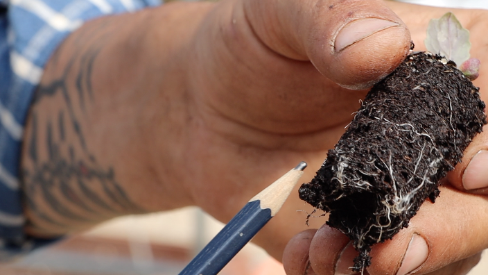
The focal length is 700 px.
closer to camera: pixel column 215, row 164 or the soil plug? the soil plug
Please determine how far apart pixel column 343, row 248 and the soil plug at column 401, row 142 are. Use millimeters. 30 mm
300 mm — is pixel column 391, row 170 closer than that to the camera? True or false? true
Could you estimate how far pixel column 343, row 248 is from the camera (millimeters)? 173 mm
how far away is pixel column 215, row 164 from pixel column 391, row 170
Use millimeters. 88 mm
What depth would a depth sensor at the camera report for pixel column 407, row 169 (millimeters)? 164 mm
